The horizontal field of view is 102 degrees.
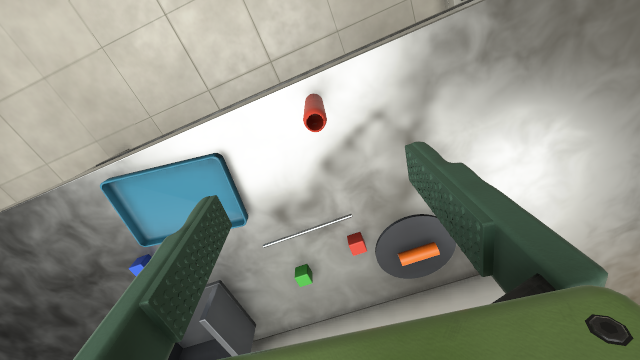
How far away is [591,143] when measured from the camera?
38.6cm

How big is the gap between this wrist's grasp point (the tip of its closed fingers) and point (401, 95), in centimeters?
25.8

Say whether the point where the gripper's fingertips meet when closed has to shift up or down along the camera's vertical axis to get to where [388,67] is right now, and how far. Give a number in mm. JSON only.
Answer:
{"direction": "up", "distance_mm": 147}

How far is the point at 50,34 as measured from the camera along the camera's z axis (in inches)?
40.44

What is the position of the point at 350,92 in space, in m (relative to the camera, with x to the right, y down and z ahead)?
(0.040, -0.115, 0.343)

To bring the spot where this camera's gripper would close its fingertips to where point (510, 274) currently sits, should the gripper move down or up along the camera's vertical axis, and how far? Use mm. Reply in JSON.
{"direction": "down", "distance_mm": 22}

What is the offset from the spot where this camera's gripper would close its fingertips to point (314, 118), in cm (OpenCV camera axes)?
(-0.3, -7.7, 16.5)

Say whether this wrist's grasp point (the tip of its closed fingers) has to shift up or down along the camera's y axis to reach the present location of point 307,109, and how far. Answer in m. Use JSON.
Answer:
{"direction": "up", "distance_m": 0.075}

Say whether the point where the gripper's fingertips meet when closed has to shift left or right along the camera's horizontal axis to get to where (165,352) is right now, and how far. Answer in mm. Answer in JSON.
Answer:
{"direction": "left", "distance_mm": 49}

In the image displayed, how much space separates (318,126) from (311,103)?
0.027 meters

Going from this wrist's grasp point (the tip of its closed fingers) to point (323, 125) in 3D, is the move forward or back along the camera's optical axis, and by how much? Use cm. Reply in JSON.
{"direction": "forward", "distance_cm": 10.9}

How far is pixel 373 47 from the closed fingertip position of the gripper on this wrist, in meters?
0.254

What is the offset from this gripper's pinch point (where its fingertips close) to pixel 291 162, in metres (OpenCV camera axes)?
(-0.038, -0.030, 0.238)

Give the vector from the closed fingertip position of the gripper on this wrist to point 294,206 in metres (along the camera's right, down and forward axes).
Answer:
(-0.037, 0.038, 0.272)

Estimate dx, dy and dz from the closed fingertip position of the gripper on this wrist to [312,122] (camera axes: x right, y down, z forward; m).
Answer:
(-0.004, -0.069, 0.147)

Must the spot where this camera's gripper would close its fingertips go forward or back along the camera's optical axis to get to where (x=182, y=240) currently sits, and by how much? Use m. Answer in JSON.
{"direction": "back", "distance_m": 0.034}

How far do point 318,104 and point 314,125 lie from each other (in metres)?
0.022

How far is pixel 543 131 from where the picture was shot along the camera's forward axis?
1.232 ft

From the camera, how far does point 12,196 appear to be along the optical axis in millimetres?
1332

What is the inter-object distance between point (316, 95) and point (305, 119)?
92 mm
